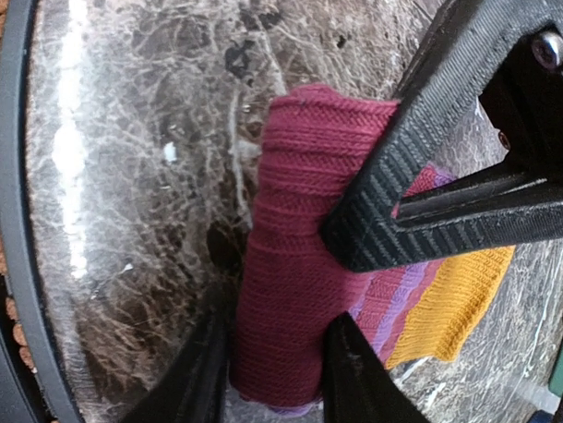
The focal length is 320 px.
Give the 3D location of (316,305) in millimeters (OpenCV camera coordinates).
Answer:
(8, 22, 71)

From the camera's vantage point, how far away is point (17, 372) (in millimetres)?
69

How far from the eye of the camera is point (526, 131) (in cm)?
6.7

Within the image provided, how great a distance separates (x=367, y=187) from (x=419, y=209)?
0.067 ft

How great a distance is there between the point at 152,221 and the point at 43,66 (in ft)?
0.181

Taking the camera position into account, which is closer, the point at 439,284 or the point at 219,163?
the point at 219,163

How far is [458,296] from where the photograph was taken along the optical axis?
4.67 inches

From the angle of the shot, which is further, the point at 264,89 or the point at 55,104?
the point at 264,89

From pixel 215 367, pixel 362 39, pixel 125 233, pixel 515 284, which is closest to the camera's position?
pixel 215 367

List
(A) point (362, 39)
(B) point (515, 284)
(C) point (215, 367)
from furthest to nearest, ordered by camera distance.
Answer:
1. (B) point (515, 284)
2. (A) point (362, 39)
3. (C) point (215, 367)

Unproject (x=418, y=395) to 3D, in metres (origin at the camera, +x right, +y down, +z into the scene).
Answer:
(0.076, 0.100, 0.142)

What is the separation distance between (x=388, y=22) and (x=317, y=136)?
0.077 meters

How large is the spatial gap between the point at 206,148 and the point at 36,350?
83 millimetres

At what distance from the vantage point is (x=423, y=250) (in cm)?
6.6

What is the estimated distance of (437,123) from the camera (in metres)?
0.055

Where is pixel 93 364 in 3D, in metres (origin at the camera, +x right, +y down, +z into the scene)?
(-0.059, 0.048, 0.079)

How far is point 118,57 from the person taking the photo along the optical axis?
0.072 meters

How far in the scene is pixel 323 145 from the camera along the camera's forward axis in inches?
2.55

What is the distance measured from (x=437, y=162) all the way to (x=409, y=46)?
1.92 inches

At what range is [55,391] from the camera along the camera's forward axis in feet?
0.243

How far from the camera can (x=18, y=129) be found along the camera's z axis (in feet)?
0.209

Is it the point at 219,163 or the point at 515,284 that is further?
the point at 515,284
